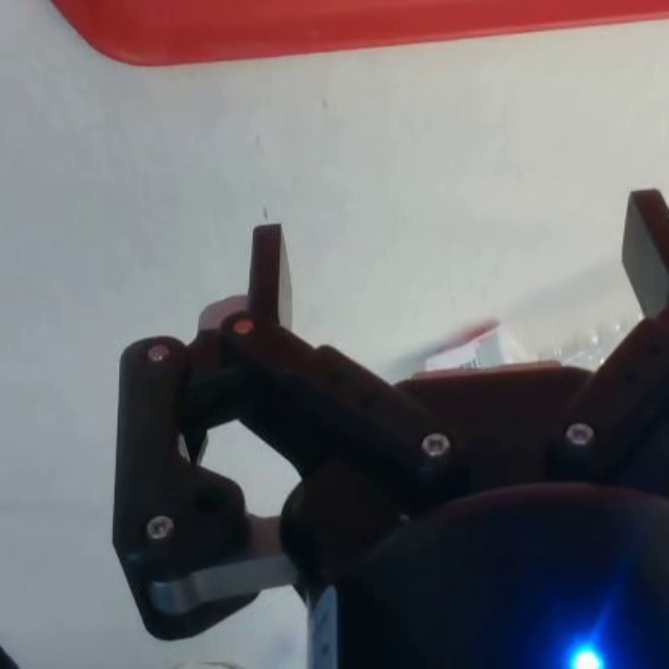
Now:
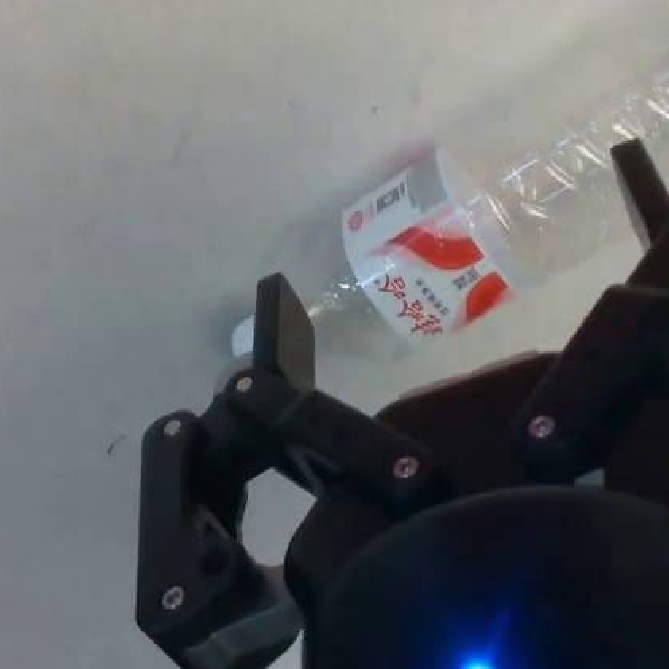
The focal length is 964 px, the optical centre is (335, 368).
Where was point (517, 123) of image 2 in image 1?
[552, 311]
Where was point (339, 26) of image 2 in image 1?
[436, 261]
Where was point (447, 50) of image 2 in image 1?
[509, 273]
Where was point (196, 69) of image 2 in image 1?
[329, 284]
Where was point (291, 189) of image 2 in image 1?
[385, 348]
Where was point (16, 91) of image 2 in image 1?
[197, 297]
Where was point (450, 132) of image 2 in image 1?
[504, 316]
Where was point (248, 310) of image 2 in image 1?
hidden
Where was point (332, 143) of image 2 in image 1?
[419, 322]
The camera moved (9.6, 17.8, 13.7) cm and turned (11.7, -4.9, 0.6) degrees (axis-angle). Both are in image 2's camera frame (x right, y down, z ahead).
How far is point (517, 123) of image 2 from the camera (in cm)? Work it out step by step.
In image 1: (552, 311)
Lens distortion: small
With the camera's turn undone = (552, 311) rotated by (-11.7, 4.9, -0.6) degrees = (644, 507)
Disparity in y = 507 − 123 = 384 px
Pixels from centre = 507 − 368 = 139 px
Depth = (focal length × move down − pixels from centre × move ahead) / disparity = (964 × 17.8 − 139 × 13.7) / 384 = (17159.2 − 1904.3) / 384 = 15254.9 / 384 = 39.7 cm
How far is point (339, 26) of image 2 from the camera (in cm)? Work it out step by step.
In image 1: (436, 261)
Lens distortion: small
With the camera's turn undone = (436, 261) rotated by (-11.7, 4.9, -0.6) degrees = (520, 457)
Disparity in y = 457 − 26 = 431 px
Pixels from centre = 457 − 368 = 89 px
Depth = (focal length × move down − pixels from centre × move ahead) / disparity = (964 × 17.8 − 89 × 13.7) / 431 = (17159.2 − 1219.3) / 431 = 15939.9 / 431 = 37.0 cm
